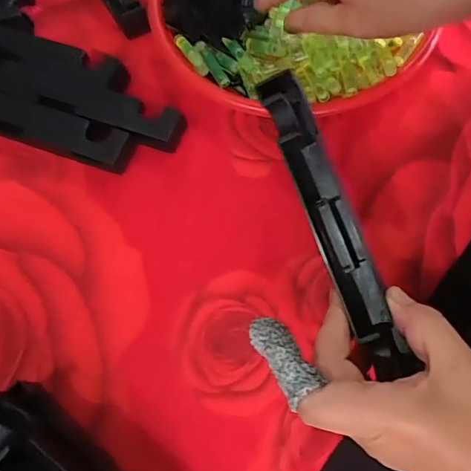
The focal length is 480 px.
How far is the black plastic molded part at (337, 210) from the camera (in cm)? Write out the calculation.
Edges: (269, 78), (399, 379)
True size ~ 19.9 cm
Size in pixels = sqrt((399 - 269)**2 + (379 - 78)**2) = 328 px
Depth = focal length * true size / size in pixels = 480 * 19.9 / 328 = 29.1 cm
